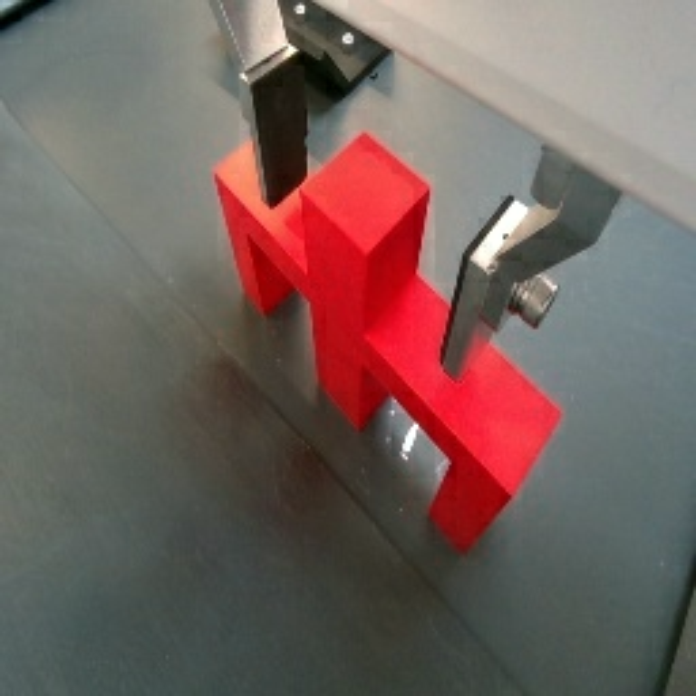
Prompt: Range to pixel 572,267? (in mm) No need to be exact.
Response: 251 millimetres

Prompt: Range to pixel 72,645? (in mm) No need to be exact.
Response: 176 millimetres

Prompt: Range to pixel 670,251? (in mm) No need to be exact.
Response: 255 millimetres

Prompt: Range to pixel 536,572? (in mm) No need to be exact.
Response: 185 millimetres

